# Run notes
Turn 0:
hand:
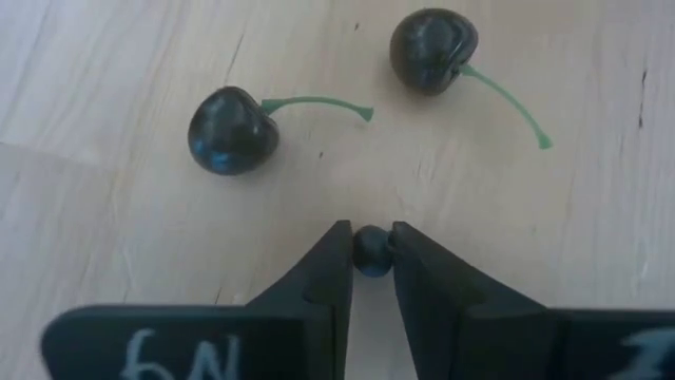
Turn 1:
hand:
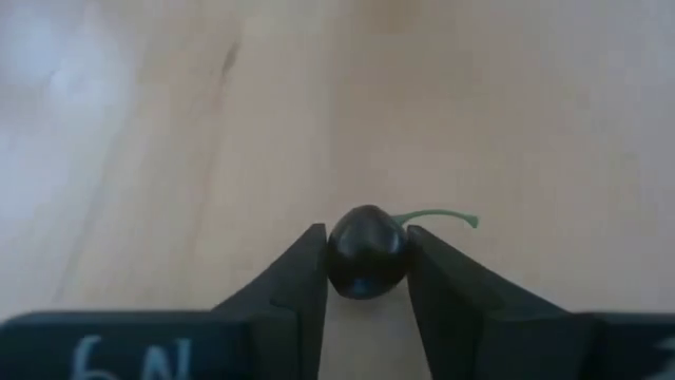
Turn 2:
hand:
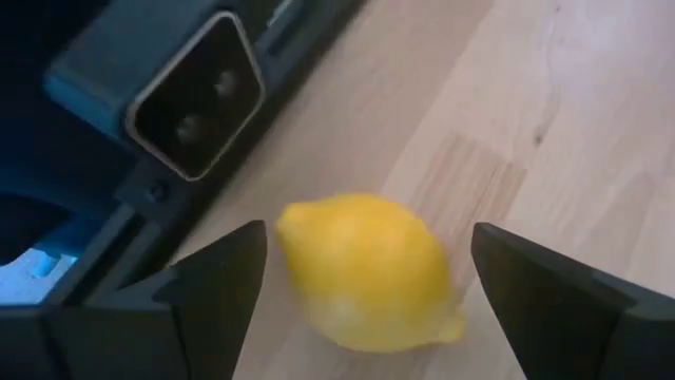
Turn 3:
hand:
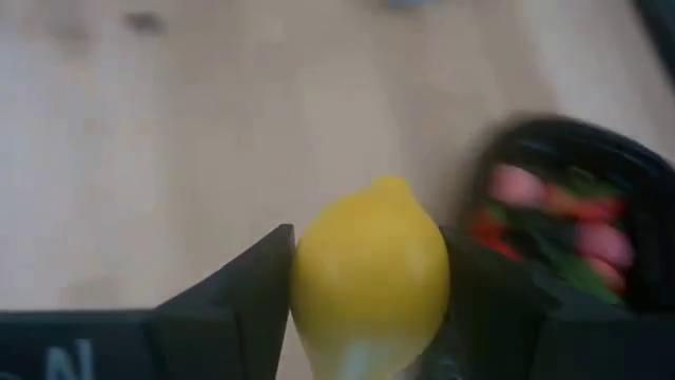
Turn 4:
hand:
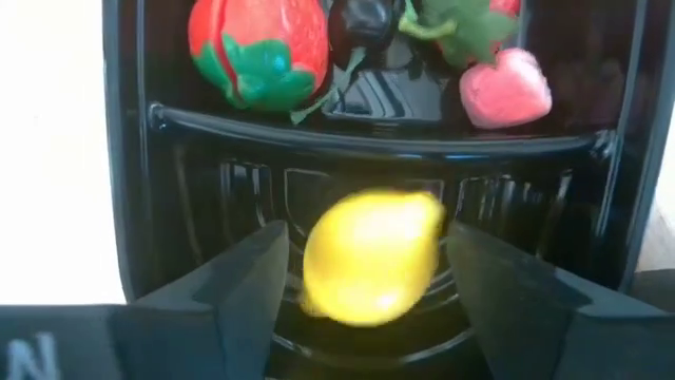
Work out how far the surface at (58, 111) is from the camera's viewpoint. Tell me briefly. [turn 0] 0.106 m, roughly.
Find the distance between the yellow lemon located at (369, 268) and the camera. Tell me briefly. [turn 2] Somewhere near 0.088 m.
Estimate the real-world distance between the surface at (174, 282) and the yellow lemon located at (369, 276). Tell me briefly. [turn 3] Around 0.225 m.
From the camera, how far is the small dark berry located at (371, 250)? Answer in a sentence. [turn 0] I'd estimate 0.099 m.
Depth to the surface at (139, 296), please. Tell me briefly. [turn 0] Close to 0.103 m.
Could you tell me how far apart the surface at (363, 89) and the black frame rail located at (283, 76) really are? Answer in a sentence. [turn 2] The distance is about 0.033 m.
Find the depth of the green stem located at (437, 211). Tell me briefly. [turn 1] Somewhere near 0.127 m.
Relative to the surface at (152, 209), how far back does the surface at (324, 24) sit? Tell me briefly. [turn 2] Just about 0.027 m.
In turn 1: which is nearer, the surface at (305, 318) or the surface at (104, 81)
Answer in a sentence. The nearer one is the surface at (305, 318).
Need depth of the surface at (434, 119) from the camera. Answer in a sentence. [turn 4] I'd say 0.142 m.
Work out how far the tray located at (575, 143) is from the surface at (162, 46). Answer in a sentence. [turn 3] It's about 0.337 m.
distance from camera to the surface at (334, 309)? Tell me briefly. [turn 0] About 0.067 m.
